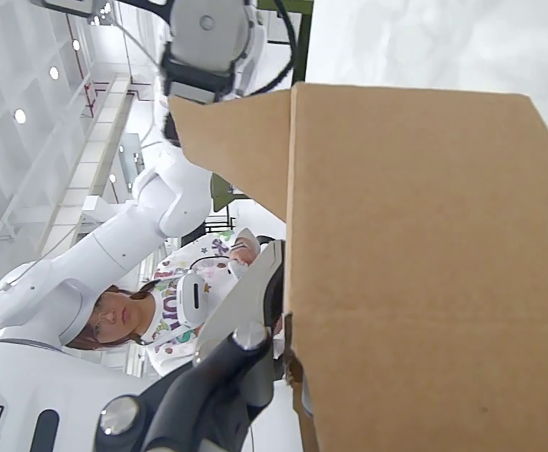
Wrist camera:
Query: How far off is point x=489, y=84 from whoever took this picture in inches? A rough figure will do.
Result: 8
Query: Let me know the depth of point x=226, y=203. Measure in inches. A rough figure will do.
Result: 49
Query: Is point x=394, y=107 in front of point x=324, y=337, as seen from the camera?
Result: no
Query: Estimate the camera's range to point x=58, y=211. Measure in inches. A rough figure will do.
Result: 230
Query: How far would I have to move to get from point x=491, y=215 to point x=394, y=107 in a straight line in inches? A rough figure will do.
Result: 2
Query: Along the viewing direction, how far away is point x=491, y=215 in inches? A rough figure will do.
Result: 3
